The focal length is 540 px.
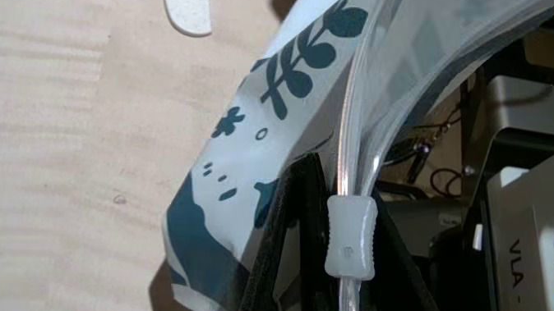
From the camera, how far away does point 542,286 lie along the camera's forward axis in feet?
1.134

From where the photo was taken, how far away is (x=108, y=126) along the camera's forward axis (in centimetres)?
24.2

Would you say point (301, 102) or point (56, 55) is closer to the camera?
point (301, 102)

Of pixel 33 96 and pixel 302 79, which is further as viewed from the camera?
pixel 33 96

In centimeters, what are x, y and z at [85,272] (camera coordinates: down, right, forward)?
(4.7, -7.6, 21.0)

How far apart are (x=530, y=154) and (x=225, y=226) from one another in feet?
1.205

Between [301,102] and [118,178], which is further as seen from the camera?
[118,178]

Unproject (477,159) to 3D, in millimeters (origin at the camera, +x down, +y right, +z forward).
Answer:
(4, 167, 447)

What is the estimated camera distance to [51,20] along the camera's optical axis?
0.847 feet

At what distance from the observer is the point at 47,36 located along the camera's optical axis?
253 millimetres

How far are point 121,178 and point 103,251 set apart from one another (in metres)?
0.033

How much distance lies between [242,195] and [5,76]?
15.6 centimetres

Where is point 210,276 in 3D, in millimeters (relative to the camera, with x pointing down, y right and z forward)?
(32, -18, 141)

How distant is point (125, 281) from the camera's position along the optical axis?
0.699 ft

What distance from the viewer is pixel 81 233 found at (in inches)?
8.53

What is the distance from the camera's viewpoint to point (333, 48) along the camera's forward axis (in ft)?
0.441

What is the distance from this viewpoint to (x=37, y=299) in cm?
20.1

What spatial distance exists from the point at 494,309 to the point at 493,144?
13.2 centimetres

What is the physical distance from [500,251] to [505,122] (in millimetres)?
106

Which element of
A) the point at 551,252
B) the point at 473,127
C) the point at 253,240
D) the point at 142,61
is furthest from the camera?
the point at 473,127

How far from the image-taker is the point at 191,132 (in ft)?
0.826

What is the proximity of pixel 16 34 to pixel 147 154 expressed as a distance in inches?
3.27

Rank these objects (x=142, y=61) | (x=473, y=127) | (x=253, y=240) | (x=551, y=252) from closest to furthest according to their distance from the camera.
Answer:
(x=253, y=240) → (x=142, y=61) → (x=551, y=252) → (x=473, y=127)
